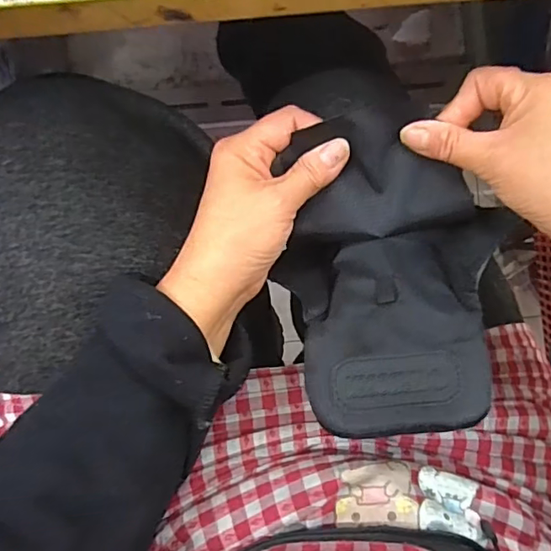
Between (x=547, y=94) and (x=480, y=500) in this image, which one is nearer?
(x=547, y=94)

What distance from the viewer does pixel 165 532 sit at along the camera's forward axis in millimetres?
337

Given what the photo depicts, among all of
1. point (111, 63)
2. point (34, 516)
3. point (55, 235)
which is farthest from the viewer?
point (111, 63)

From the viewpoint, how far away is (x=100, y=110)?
14.83 inches

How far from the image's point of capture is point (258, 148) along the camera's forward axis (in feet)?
1.039

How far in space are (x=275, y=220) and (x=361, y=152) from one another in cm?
7.3

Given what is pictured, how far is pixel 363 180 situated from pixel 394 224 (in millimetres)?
35

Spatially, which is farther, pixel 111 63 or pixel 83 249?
pixel 111 63

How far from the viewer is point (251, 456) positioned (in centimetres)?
35.1

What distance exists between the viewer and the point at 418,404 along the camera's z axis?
0.278 m

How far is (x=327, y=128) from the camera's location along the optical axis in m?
0.322

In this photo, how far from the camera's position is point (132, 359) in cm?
28.9

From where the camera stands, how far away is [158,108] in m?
0.411

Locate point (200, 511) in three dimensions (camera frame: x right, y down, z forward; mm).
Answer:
(-44, 147, 332)

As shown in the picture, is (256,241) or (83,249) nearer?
(256,241)

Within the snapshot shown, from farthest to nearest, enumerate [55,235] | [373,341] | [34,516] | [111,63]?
[111,63] > [55,235] > [373,341] > [34,516]

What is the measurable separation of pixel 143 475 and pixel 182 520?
0.068 metres

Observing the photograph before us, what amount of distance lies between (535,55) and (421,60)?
271 millimetres

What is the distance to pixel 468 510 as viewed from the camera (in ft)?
1.003

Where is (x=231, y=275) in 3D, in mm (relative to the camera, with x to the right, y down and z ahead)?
(-23, 0, 307)

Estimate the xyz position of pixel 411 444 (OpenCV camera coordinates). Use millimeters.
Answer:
(92, 113, 335)

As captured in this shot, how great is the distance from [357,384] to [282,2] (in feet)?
0.693

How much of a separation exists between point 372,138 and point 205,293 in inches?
5.46
